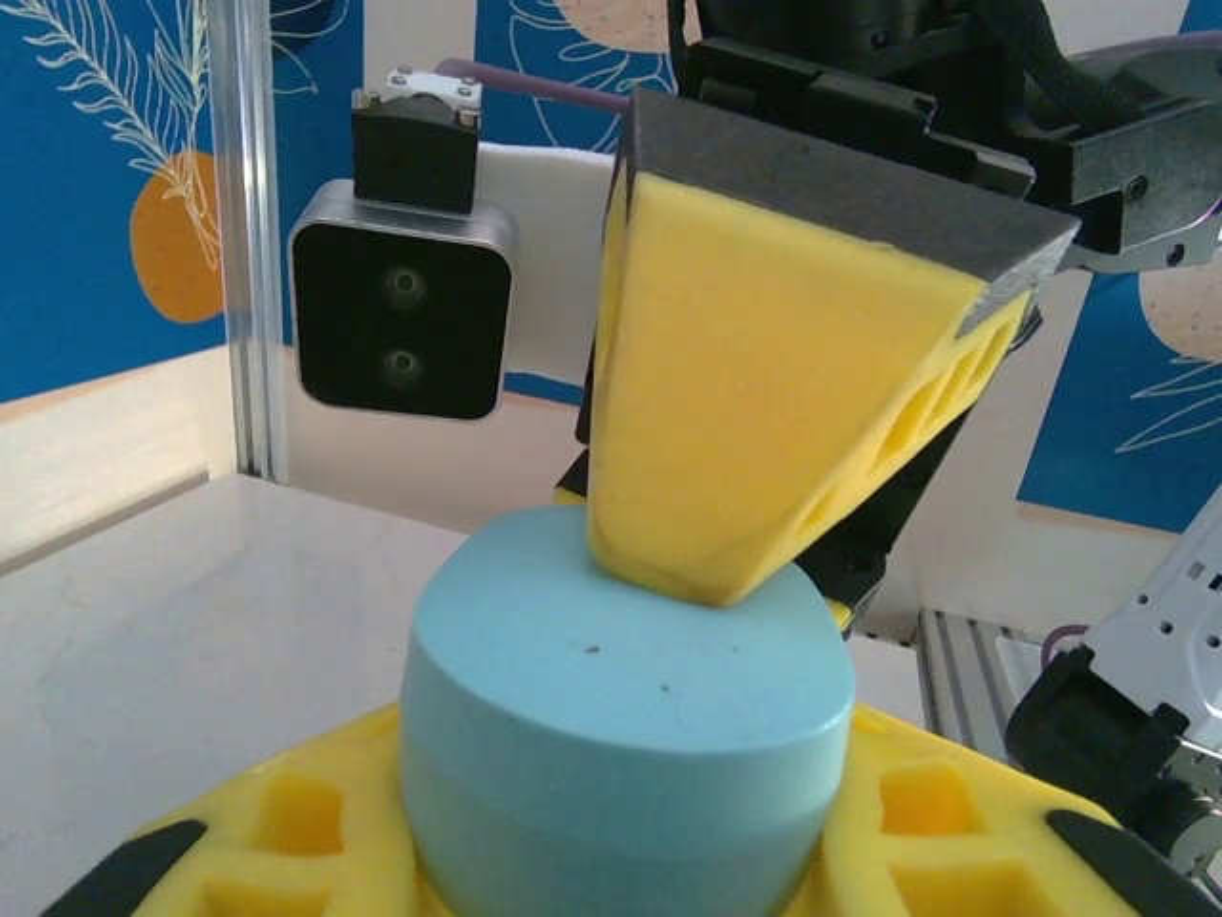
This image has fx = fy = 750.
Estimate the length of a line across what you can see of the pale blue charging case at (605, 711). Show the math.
True size: about 3.8 cm
Endpoints: (401, 711), (850, 711)
Size in the image = 850 - 401 = 449 px
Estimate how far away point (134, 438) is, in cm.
70.5
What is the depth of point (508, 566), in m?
0.077
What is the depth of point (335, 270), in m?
0.142
